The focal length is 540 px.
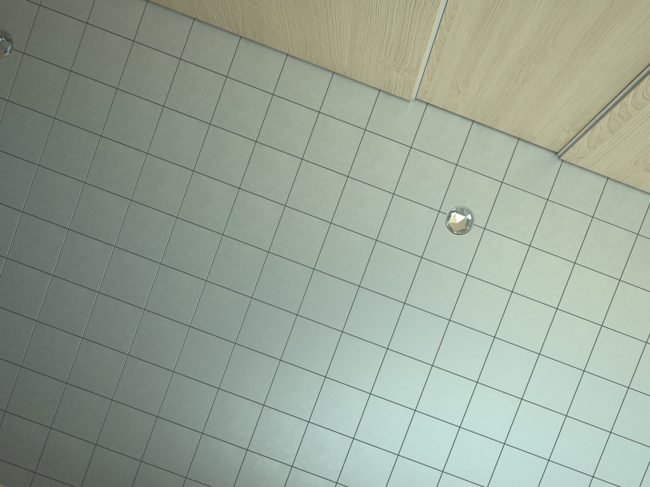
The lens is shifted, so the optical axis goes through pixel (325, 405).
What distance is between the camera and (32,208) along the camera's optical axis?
3566mm

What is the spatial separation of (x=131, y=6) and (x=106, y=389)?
2497 millimetres

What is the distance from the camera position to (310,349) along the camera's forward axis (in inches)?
142

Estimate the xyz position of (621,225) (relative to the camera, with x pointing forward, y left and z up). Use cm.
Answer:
(358, -197, 119)

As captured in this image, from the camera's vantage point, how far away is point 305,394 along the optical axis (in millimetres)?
3628

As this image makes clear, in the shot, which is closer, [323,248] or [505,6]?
[505,6]

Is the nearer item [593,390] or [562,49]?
[562,49]

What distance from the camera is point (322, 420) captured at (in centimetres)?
364

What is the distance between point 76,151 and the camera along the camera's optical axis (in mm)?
3549

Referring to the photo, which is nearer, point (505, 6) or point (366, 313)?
point (505, 6)

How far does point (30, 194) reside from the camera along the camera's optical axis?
140 inches

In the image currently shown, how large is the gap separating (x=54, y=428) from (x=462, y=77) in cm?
338

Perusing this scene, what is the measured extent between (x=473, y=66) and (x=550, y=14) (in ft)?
1.91

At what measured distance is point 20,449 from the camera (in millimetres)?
3638

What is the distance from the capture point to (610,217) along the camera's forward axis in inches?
141

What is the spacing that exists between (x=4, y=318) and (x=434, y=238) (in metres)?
2.91

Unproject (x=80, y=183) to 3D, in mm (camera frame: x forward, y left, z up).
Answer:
(3557, 1610, 1460)

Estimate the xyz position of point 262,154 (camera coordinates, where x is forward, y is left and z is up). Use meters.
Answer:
(3.55, 0.41, 1.65)

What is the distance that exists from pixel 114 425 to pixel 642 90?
3576 millimetres

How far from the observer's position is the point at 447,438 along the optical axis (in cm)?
364

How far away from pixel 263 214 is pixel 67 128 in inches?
55.1
